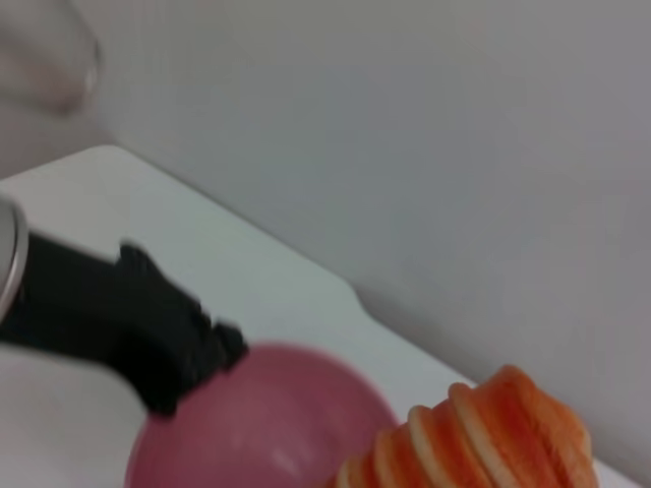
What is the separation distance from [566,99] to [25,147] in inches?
27.81

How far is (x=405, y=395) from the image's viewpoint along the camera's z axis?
0.488 meters

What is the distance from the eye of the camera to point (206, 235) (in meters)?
0.627

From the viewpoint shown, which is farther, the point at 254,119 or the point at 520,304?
the point at 254,119

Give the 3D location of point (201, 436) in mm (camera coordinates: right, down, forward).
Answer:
(-83, 121, 393)

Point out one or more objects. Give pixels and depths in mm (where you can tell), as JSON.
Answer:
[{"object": "pink bowl", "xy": [253, 427], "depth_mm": 411}, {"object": "bread", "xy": [488, 437]}]

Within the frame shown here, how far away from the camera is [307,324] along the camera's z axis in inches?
21.22

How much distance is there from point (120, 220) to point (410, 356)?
326 millimetres

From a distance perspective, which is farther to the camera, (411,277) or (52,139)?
(52,139)

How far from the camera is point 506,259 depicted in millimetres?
458

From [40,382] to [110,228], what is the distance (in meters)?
0.196

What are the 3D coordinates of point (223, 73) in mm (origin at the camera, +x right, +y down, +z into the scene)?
(-102, -160, 575)

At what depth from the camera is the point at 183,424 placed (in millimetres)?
386

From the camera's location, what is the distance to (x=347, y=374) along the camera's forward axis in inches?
16.42

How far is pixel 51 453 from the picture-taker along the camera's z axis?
421 mm

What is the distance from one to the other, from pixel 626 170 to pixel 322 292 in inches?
11.35

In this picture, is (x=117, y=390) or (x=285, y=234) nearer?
(x=117, y=390)

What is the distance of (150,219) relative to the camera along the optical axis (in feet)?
2.098
